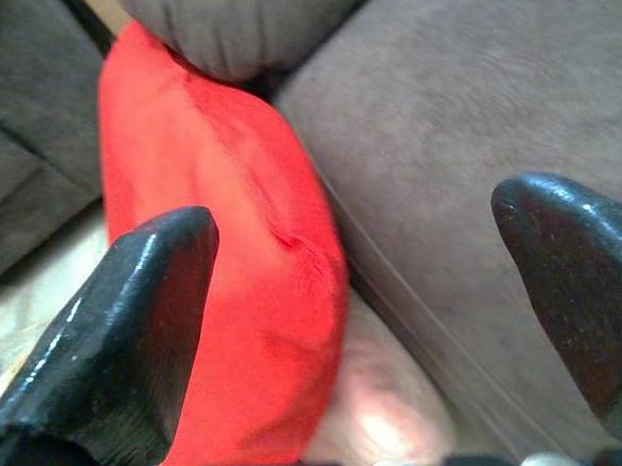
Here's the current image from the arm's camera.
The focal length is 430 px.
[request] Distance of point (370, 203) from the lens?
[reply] I'd estimate 0.234 m.
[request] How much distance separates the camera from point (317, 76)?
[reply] Approximately 0.284 m.
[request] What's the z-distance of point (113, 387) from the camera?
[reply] That's 0.058 m.
